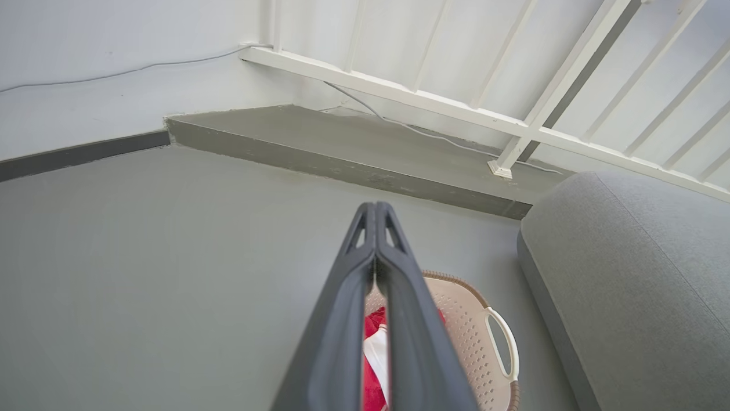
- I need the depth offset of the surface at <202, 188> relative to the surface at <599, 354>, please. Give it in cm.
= 21.7
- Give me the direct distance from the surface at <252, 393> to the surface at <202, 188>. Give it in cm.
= 47.4
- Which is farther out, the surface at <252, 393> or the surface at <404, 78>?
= surface at <404, 78>
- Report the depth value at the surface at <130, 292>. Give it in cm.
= 48.5
